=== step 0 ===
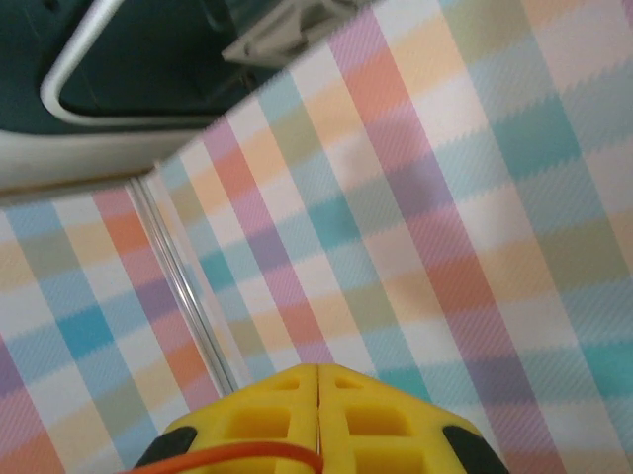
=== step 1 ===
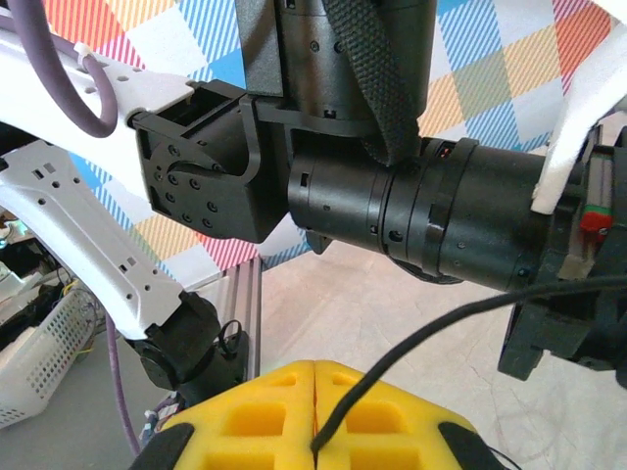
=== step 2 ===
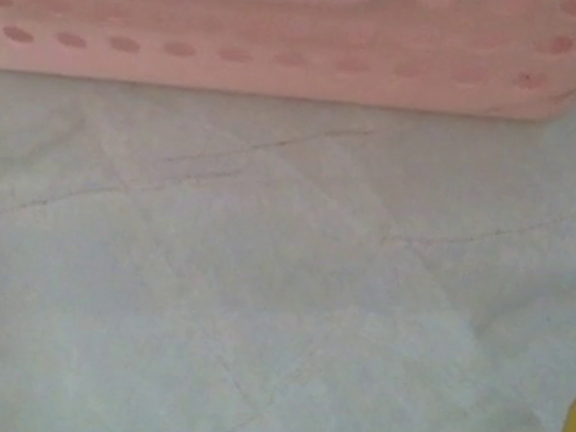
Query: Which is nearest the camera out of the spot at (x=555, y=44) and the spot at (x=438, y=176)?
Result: The spot at (x=555, y=44).
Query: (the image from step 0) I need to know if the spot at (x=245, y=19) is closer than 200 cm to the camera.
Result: No.
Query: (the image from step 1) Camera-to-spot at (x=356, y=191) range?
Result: Approximately 15.8 cm.
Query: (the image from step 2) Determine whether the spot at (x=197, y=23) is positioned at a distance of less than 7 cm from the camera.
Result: No.
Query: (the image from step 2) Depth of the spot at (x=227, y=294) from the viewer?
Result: Approximately 17.5 cm.
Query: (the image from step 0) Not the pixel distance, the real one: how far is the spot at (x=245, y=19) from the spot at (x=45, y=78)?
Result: Approximately 141.9 cm.
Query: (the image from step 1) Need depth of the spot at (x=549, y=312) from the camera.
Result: Approximately 11.6 cm.
